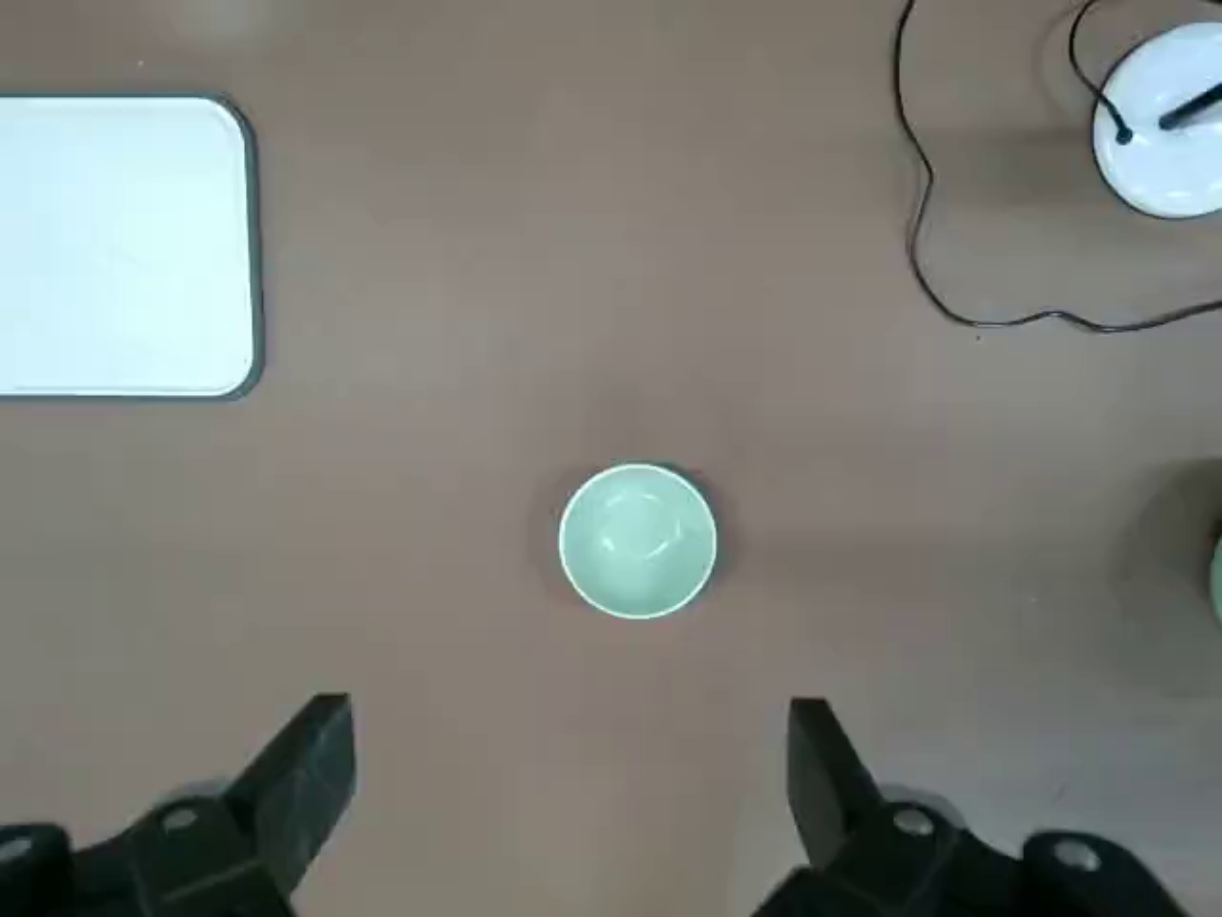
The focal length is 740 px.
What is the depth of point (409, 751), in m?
0.651
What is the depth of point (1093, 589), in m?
0.608
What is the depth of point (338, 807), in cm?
13.2
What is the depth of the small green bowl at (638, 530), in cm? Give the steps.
Physical size ≈ 12.5 cm
Opposite edges: (558, 541), (716, 541)
Size in the image = 716 - 558 = 158 px
Distance = focal length · physical size / size in the image = 740 · 12.5 / 158 = 58.5 cm
